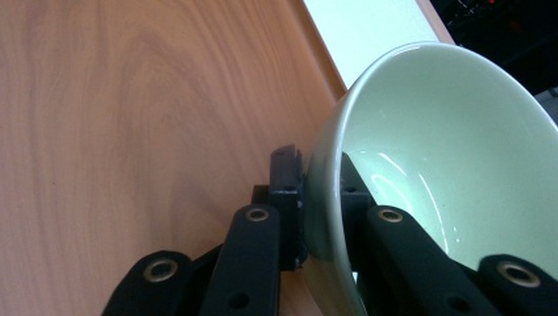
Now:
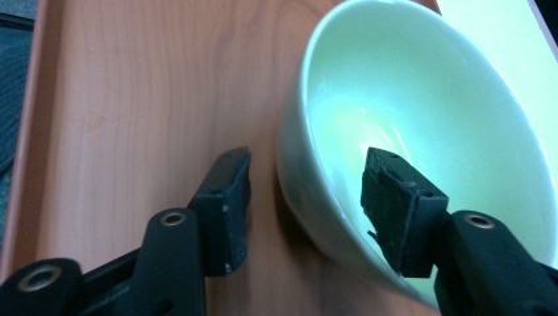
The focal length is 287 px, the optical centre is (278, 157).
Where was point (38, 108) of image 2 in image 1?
out of view
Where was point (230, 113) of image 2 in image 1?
[52, 86]
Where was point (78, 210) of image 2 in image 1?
out of view
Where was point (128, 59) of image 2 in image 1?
out of view
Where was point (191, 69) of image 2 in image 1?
out of view
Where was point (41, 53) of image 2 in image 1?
out of view
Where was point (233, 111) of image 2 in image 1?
[55, 84]
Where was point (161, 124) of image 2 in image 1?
out of view
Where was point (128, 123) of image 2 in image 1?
out of view
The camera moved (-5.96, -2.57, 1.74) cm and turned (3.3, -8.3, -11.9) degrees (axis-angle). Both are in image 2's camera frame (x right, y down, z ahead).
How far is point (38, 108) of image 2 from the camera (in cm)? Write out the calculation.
In image 1: out of view, so can't triangulate
Estimated depth ~ 10.9 cm
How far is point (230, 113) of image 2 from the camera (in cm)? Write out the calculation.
In image 1: (52, 86)
Lens distortion: small
Corrected for the turn = (52, 86) rotated by (-3.3, 8.3, 11.9) degrees = (131, 73)
Parallax in x = 131 - 230 = -99 px
Pixels from centre = 131 - 278 = -147 px
Depth = (focal length * move right - pixels from centre * move ahead) / parallax = (287 * (-5.96) - (-147) * 1.74) / (-99) = (-1710.52 - (-255.78)) / (-99) = -1454.74 / (-99) = 14.7 cm
